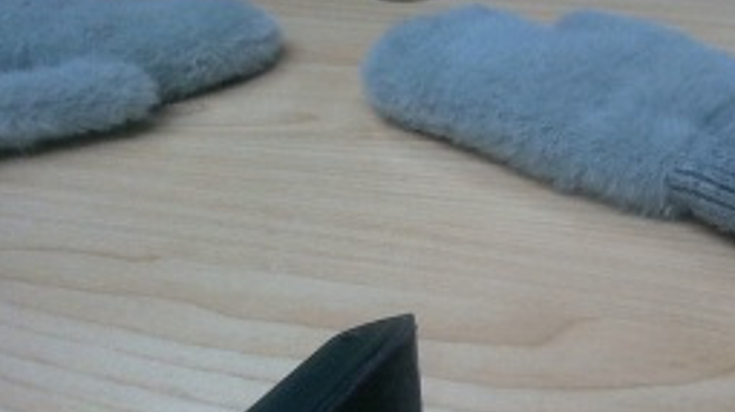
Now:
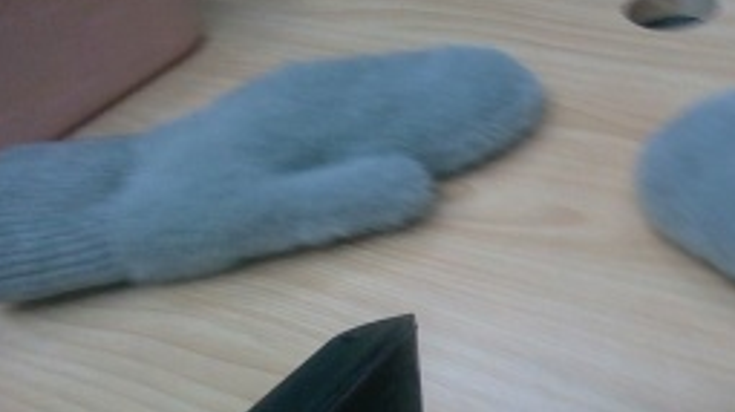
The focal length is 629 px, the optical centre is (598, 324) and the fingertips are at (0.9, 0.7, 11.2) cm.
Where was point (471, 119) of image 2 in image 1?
[200, 38]
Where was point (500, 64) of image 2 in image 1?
[235, 3]
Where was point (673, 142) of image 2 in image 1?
[390, 38]
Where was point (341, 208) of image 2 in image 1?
[47, 101]
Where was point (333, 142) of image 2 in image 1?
[42, 52]
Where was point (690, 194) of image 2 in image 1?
[401, 68]
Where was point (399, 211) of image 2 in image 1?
[117, 106]
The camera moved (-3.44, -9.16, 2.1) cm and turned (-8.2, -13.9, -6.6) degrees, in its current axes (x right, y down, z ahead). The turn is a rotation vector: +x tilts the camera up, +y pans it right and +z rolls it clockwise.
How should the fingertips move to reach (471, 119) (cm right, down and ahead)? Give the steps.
In image 1: (200, 38)
Lens distortion: small
Corrected for the turn = (200, 38) rotated by (8.2, 13.9, 6.6) degrees = (404, -75)
Shift in y = -75 − 119 = -194 px
Pixels from centre = -75 − 324 = -399 px
Depth = (focal length × move down − pixels from centre × move ahead) / shift = (629 × (-9.16) − (-399) × 2.1) / (-194) = (-5761.64 − (-837.9)) / (-194) = -4923.74 / (-194) = 25.4 cm
Right of the camera = (x − centre x) × depth / focal length = (471 − 598) × 25.4 / 629 = -5.1 cm
Down from the camera = (y − centre y) × depth / focal length = (119 − 324) × 25.4 / 629 = -8.3 cm
Offset = (right, down, depth) − fingertips = (-5.1, -8.3, 25.4) − (0.9, 0.7, 11.2) = (-6.0, -9.0, 14.2) cm
If I closed now, would that point be between the fingertips? no
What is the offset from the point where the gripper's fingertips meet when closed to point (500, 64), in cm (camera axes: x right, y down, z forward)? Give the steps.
In image 1: (235, 3)
Lens distortion: small
Corrected for the turn = (235, 3) rotated by (8.2, 13.9, 6.6) degrees = (437, -113)
Shift in y = -113 − 64 = -177 px
Pixels from centre = -113 − 324 = -437 px
Depth = (focal length × move down − pixels from centre × move ahead) / shift = (629 × (-9.16) − (-437) × 2.1) / (-177) = (-5761.64 − (-917.7)) / (-177) = -4843.94 / (-177) = 27.4 cm
Right of the camera = (x − centre x) × depth / focal length = (500 − 598) × 27.4 / 629 = -4.3 cm
Down from the camera = (y − centre y) × depth / focal length = (64 − 324) × 27.4 / 629 = -11.3 cm
Offset = (right, down, depth) − fingertips = (-4.3, -11.3, 27.4) − (0.9, 0.7, 11.2) = (-5.2, -12.0, 16.2) cm
If I closed now, would that point be between the fingertips? no
